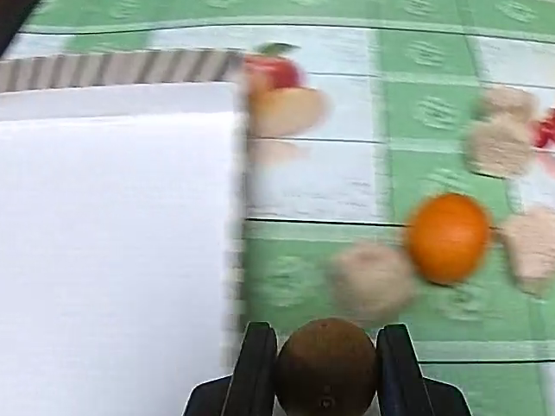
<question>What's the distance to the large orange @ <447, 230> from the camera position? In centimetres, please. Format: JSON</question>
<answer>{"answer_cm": 18.4}</answer>
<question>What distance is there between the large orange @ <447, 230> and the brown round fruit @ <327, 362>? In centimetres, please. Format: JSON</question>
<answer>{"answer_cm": 9.1}</answer>
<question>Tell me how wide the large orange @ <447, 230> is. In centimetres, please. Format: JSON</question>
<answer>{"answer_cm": 3.1}</answer>
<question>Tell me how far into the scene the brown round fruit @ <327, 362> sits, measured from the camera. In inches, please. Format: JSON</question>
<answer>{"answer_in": 4.3}</answer>
